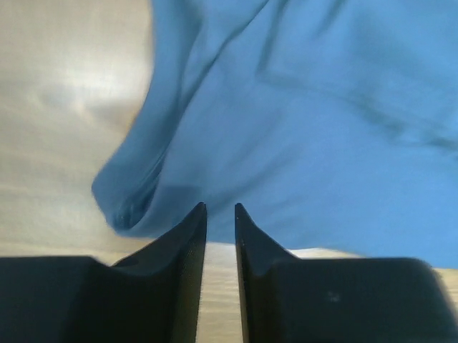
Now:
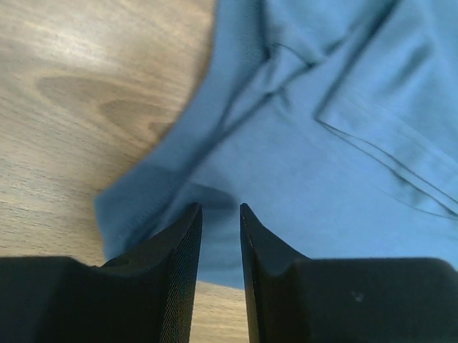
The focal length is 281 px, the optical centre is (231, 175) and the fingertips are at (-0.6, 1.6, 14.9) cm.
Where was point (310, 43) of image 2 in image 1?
[234, 8]
